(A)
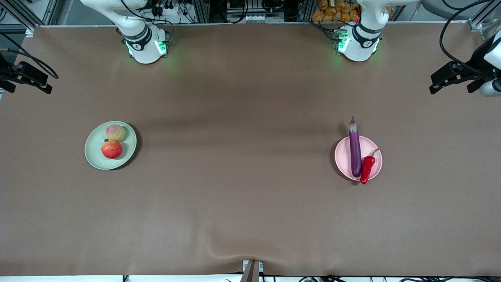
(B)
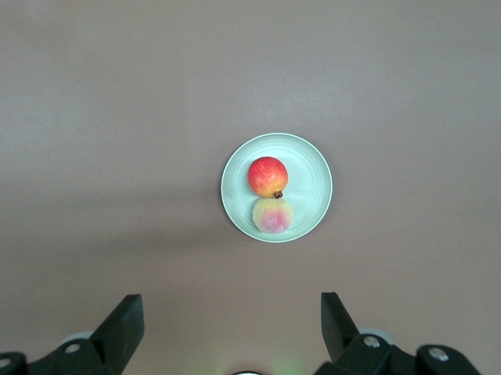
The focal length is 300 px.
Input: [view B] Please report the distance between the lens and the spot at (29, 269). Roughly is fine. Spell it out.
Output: sixty-six centimetres
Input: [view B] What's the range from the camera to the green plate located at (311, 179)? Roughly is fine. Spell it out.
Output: sixty-three centimetres
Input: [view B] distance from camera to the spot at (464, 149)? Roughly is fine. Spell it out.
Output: sixty-two centimetres
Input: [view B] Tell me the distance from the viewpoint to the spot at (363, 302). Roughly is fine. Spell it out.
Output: sixty-seven centimetres
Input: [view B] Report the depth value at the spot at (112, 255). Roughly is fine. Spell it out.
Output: sixty-five centimetres
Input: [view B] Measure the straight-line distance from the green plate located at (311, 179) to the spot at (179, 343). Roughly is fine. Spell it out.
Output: forty-eight centimetres
